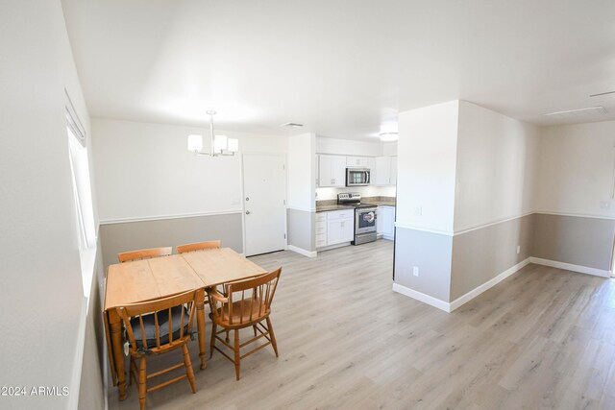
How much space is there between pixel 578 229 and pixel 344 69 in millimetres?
5001

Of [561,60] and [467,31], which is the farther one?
[561,60]

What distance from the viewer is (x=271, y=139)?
5.59 m

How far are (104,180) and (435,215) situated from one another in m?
4.50

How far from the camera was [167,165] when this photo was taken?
4500 millimetres

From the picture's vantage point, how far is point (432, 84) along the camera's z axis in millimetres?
2551

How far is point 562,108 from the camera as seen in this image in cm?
345

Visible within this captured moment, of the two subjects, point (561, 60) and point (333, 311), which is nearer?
point (561, 60)

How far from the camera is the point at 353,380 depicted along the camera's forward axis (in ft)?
7.45

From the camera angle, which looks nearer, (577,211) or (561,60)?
(561,60)

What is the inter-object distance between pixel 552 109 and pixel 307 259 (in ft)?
13.9

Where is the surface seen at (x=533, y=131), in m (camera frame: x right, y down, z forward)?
(3.72, -1.22, 4.64)

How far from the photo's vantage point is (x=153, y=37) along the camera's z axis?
1697 mm

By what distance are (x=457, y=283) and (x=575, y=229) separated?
290 centimetres

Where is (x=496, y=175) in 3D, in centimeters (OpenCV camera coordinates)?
(257, -41, 384)

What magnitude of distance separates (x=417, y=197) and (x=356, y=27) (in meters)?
2.47

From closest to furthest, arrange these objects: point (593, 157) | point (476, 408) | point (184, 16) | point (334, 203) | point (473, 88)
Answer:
1. point (184, 16)
2. point (476, 408)
3. point (473, 88)
4. point (593, 157)
5. point (334, 203)

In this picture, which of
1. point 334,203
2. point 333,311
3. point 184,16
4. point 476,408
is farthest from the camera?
point 334,203

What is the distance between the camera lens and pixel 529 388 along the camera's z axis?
7.18 ft

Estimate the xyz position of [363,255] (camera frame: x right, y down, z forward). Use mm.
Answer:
(1132, 1026, 5688)

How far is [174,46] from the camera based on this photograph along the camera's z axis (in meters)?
1.82

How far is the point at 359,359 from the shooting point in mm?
2529

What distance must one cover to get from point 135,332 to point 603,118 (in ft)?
20.5
